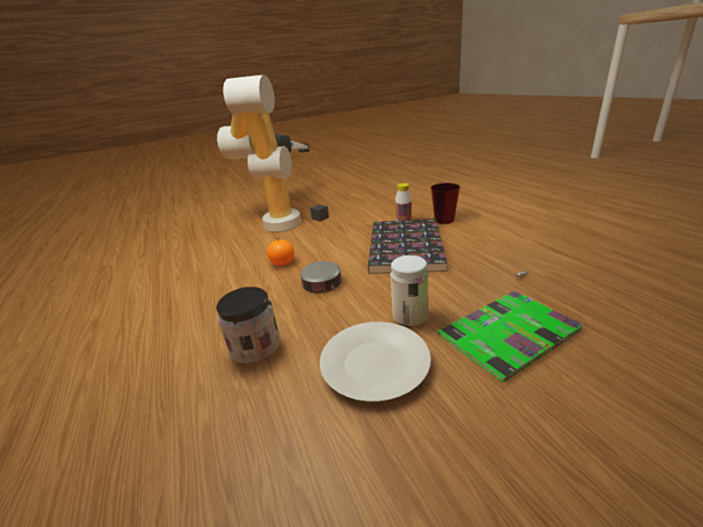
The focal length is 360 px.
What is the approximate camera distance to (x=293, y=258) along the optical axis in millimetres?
894

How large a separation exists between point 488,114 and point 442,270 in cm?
223.2

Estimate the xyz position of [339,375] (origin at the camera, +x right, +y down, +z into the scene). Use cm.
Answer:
(-1.7, 16.3, 52.8)

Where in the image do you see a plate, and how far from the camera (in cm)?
(374, 361), 55.4 cm

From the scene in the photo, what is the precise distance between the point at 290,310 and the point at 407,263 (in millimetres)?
253

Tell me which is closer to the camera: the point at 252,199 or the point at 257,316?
the point at 257,316

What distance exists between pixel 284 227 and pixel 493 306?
2.057 feet

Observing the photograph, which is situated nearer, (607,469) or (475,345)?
(607,469)

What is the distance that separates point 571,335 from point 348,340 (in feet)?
1.145

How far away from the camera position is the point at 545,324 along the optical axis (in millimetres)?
582

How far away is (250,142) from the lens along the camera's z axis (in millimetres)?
958

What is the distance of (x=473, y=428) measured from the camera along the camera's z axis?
0.445 m

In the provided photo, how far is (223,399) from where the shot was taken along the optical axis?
523 mm

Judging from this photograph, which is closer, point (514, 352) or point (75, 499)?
point (75, 499)

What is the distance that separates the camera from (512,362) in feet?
1.703

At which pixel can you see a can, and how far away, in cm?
[321,277], 73.2 cm

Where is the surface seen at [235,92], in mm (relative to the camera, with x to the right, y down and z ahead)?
(-275, -403, 857)

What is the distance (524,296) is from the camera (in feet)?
2.142

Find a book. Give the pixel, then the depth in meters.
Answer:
(406,243), 0.860 meters

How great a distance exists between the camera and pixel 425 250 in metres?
0.820
